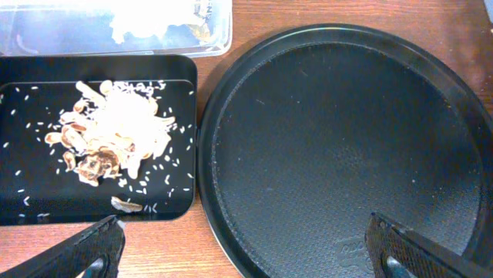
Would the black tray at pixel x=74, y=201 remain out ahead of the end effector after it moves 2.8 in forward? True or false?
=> true
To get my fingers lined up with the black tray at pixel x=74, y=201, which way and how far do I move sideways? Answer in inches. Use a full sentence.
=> I need to move sideways to line up with the black tray at pixel x=74, y=201, and the move is 7.5 in to the left.
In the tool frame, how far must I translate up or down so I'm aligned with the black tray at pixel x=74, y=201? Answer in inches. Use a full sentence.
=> The up/down offset of the black tray at pixel x=74, y=201 from the tool axis, in the gripper's own frame, is 4.3 in down.
